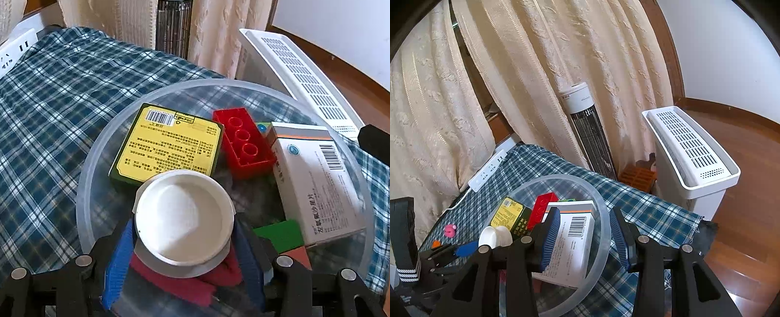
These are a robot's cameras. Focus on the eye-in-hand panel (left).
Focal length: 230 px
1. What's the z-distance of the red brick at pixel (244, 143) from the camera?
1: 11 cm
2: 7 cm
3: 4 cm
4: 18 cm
4
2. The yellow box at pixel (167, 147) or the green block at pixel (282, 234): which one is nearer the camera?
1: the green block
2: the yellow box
1
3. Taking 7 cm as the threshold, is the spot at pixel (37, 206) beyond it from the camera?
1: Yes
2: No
1
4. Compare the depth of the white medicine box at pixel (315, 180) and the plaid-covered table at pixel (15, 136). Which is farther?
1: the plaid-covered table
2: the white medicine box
1
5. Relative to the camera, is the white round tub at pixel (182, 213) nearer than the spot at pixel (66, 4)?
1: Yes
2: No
1
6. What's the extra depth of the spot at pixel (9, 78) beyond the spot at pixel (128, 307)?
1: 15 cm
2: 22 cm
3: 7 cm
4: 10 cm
1
